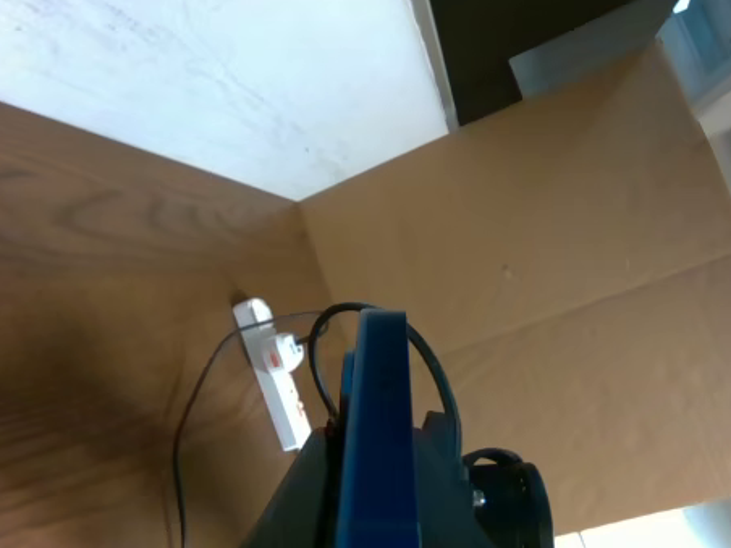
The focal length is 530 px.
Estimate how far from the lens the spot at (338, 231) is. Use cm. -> 112.0 cm
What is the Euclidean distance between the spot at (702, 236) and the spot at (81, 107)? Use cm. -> 96.3 cm
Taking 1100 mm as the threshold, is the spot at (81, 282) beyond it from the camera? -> No
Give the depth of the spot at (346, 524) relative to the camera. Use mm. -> 64 mm
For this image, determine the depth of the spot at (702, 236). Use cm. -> 91.1 cm
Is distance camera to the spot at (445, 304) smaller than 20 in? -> No
